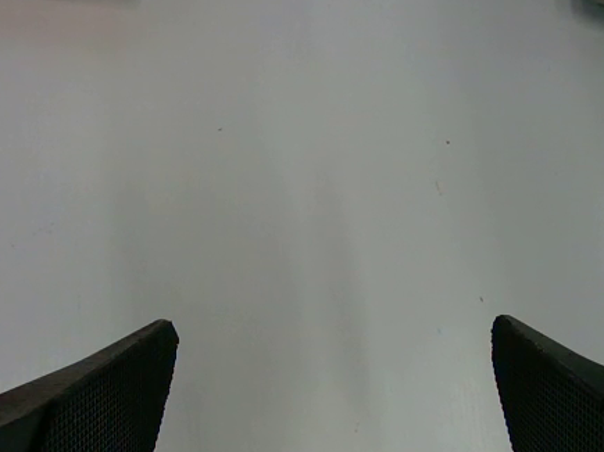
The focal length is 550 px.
Camera distance of the spot at <532, 398>? Use centimetres.
Answer: 11.2 centimetres.
camera to the spot at <397, 434> distance pls
Use centimetres.
Answer: 37.4 centimetres.
How far away from the viewer does the spot at <256, 253> sit? Use centimetres.
Answer: 38.7 centimetres.
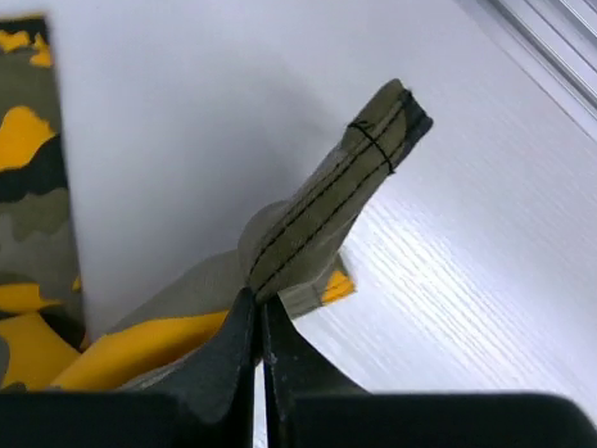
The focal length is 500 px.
Camera distance of the spot at <134, 340>? Use centimetres.
Answer: 16.6 centimetres.
camera to the spot at <288, 130> distance pls
Use centimetres.
Answer: 27.8 centimetres.
How far away from the viewer does the spot at <36, 326> sit? Use centimetres.
Answer: 27.2 centimetres.
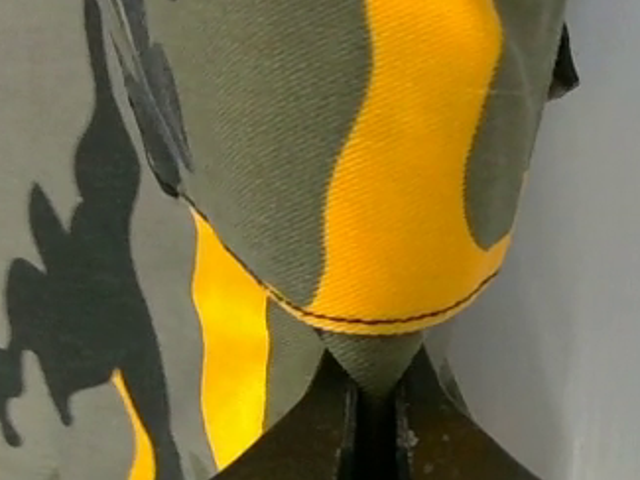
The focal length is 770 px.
Camera distance of the spot at <625, 475>? Use centimetres.
Answer: 19.1 centimetres.
camera to the spot at <629, 14> distance pls
Use centimetres.
Answer: 16.9 centimetres.
How far away from the viewer does the spot at <581, 126> sit? Use centimetres.
Answer: 17.9 centimetres.
